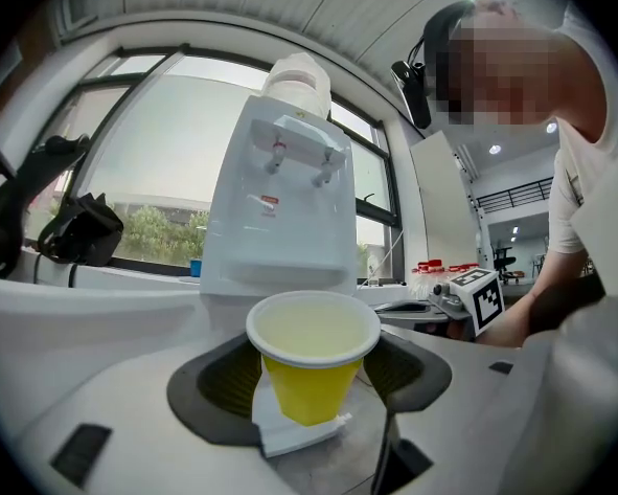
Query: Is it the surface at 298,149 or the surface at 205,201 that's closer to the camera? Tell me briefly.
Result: The surface at 298,149 is in front.
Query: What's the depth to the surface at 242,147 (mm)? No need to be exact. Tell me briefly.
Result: Its depth is about 263 mm.
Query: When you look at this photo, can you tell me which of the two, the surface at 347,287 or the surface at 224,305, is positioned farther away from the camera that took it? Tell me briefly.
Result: Probably the surface at 347,287.
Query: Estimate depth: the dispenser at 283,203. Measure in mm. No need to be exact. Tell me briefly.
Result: 314 mm or so.
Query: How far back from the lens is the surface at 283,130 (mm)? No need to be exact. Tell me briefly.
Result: Roughly 300 mm.
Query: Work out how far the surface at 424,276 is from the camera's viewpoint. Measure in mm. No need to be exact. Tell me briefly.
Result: 644 mm.
